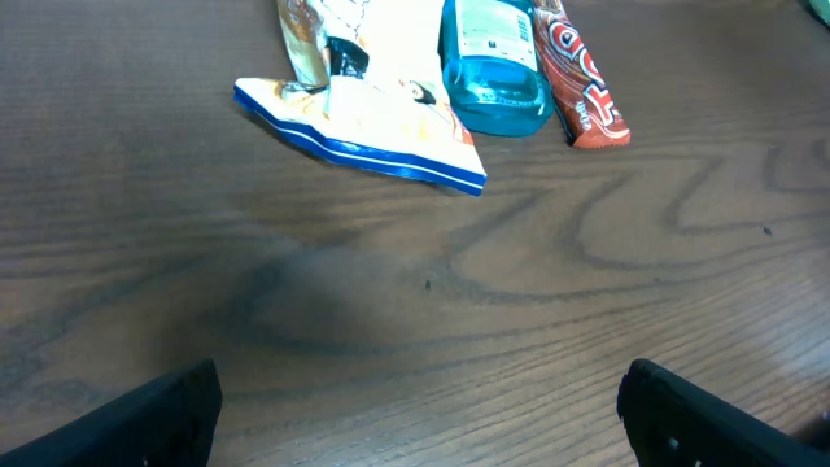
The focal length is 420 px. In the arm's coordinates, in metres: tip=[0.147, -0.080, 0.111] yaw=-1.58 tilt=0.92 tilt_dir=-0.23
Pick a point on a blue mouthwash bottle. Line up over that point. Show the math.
Blue mouthwash bottle: at (497, 84)
Going straight down, the gripper lands at: (343, 407)
Error right in the image ~ 0.077 m
Error up in the image ~ 0.193 m
Image right, in the arm's axes = (cos(yaw), sin(yaw)) = (cos(-1.58), sin(-1.58)) = (-0.009, -1.000)
Image up, in the arm's axes = (-sin(yaw), cos(yaw)) = (1.000, -0.009)
Move = error right * image right + error up * image up = 0.077 * (-0.009, -1.000) + 0.193 * (1.000, -0.009) = (0.192, -0.079) m
Goal = tip + move = (0.147, -0.080) + (0.192, -0.079) = (0.339, -0.159) m
Distance to move = sqrt(0.192**2 + (-0.079)**2) = 0.208 m
Lined up to begin with (within 0.02 m)? 0.208 >= 0.02, so no
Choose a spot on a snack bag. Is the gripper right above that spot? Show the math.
Snack bag: at (365, 112)
Going straight down, the gripper lands at: (343, 407)
Error right in the image ~ -0.006 m (measured parallel to the ground, though from here the point appears right of the landing spot)
Error up in the image ~ 0.142 m
Image right, in the arm's axes = (cos(yaw), sin(yaw)) = (cos(-1.58), sin(-1.58)) = (-0.009, -1.000)
Image up, in the arm's axes = (-sin(yaw), cos(yaw)) = (1.000, -0.009)
Move = error right * image right + error up * image up = -0.006 * (-0.009, -1.000) + 0.142 * (1.000, -0.009) = (0.142, 0.005) m
Goal = tip + move = (0.147, -0.080) + (0.142, 0.005) = (0.289, -0.075) m
Distance to move = sqrt(0.142**2 + 0.005**2) = 0.142 m
Lined up (within 0.02 m)? 0.142 >= 0.02, so no
